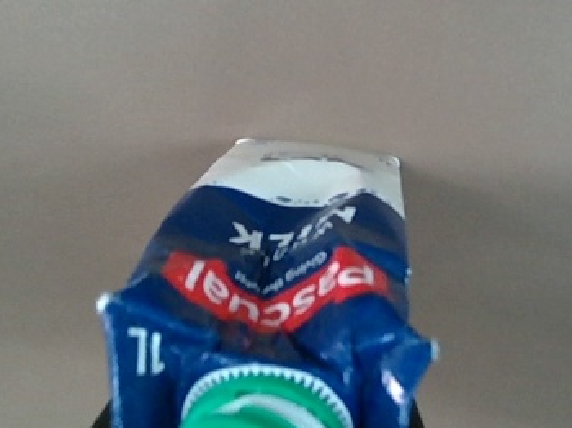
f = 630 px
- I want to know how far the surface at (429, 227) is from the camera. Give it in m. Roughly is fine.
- 0.29 metres
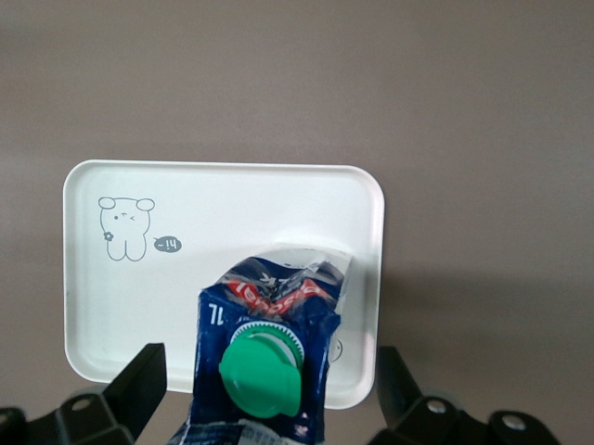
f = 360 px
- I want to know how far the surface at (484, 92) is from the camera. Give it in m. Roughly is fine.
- 0.31 metres
